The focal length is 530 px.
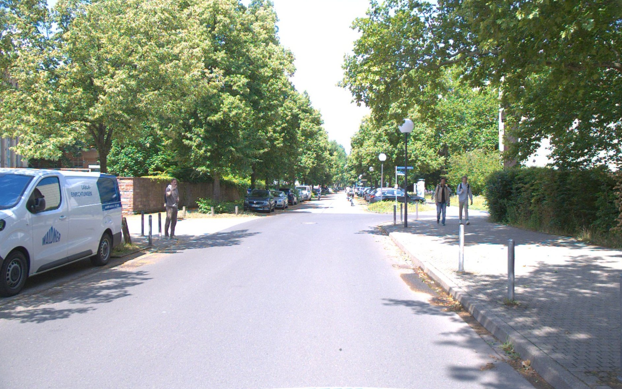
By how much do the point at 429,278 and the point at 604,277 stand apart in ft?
9.55

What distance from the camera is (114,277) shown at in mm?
9829

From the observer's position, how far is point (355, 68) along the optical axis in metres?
16.1

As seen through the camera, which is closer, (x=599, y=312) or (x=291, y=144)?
(x=599, y=312)

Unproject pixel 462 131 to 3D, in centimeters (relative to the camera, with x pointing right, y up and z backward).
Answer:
(1941, 764, -6774)

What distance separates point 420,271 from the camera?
10307 millimetres

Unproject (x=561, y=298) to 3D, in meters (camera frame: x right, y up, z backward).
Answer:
(3.31, -1.30, -6.98)

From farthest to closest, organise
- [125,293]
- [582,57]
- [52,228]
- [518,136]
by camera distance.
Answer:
[518,136] > [582,57] > [52,228] > [125,293]

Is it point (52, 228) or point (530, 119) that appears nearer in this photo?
point (52, 228)

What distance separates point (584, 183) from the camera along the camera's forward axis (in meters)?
16.3

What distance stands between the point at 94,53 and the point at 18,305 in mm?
6795

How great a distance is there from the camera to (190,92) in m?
15.6

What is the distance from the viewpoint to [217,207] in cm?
3096

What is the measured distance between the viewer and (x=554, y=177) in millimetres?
16935

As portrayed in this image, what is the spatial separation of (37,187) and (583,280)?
8.90 metres

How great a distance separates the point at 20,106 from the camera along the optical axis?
12.2 meters

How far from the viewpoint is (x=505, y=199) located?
2096 cm

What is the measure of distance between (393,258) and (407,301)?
4.73 meters

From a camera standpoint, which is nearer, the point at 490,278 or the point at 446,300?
the point at 446,300

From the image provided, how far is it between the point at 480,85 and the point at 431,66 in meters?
2.28

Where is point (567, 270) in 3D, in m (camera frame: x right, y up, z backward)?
(4.45, -1.25, -9.17)

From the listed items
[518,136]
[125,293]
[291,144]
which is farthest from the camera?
[291,144]

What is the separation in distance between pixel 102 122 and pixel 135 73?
1787 millimetres
